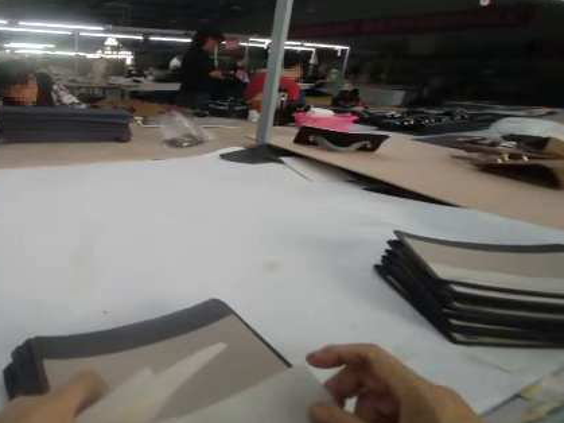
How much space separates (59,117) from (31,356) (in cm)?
119.7

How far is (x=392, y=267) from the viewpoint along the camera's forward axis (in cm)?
64.2

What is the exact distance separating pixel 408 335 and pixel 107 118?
3.925 ft

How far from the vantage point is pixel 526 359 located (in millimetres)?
529

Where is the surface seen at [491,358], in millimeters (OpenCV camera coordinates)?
(172, 167, 519)

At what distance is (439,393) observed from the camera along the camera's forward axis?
309mm

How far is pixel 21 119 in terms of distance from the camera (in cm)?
118.8

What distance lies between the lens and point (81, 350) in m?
0.344

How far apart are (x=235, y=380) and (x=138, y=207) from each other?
45.5cm

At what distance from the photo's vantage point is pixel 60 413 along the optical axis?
0.769 ft

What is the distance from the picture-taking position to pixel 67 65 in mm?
4981

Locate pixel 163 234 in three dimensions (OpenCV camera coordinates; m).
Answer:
(-0.175, 0.050, 0.645)

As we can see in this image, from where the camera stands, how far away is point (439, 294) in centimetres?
54.7

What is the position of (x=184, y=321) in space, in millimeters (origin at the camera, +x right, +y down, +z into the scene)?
(-90, 133, 413)

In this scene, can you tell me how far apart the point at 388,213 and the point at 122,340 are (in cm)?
59.9

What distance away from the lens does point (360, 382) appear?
0.344 m
